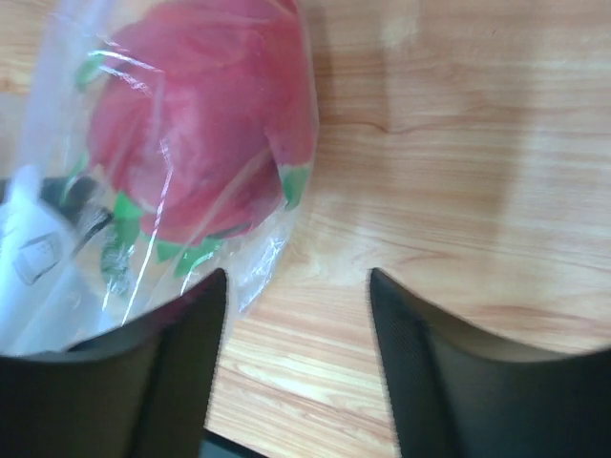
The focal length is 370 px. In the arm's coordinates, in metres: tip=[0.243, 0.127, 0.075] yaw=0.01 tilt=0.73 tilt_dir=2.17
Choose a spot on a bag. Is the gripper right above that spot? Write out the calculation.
Bag: at (164, 153)
Where the gripper would land: (353, 234)
Error right in the picture: about -0.052 m
Error up in the picture: about 0.049 m
Picture right, in the arm's axes = (cos(yaw), sin(yaw)) = (cos(0.01), sin(0.01)) = (1.000, 0.010)
Picture up, in the arm's axes = (-sin(yaw), cos(yaw)) = (-0.010, 1.000)
Move = error right * picture right + error up * picture up = -0.052 * (1.000, 0.010) + 0.049 * (-0.010, 1.000) = (-0.052, 0.048) m
New position = tip + move = (0.243, 0.127) + (-0.052, 0.048) = (0.191, 0.175) m
Distance to move = sqrt((-0.052)^2 + 0.048^2) = 0.071 m
Lined up (within 0.02 m)? 0.071 >= 0.02, so no
